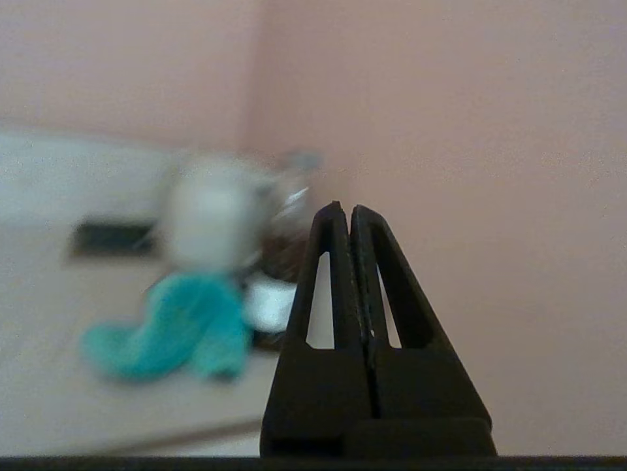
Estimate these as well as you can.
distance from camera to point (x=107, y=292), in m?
Looks like 0.552 metres.
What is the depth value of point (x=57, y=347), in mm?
Point (x=57, y=347) sits about 434 millimetres away.
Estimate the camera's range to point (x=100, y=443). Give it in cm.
The camera is 33.6 centimetres from point (x=100, y=443).
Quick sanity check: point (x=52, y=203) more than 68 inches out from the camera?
no
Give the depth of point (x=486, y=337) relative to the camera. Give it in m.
Around 0.355 metres.
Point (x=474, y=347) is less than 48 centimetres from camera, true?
yes
